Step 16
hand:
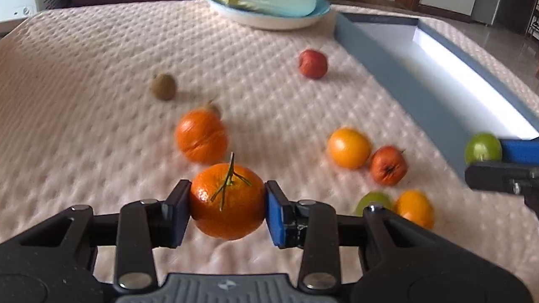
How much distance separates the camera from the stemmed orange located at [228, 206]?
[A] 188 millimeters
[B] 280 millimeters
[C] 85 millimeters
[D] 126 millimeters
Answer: D
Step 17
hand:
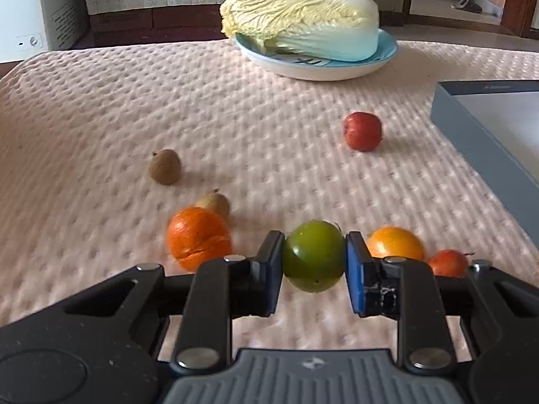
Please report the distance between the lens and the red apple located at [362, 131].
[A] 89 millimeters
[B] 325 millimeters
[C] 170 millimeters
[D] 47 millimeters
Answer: B
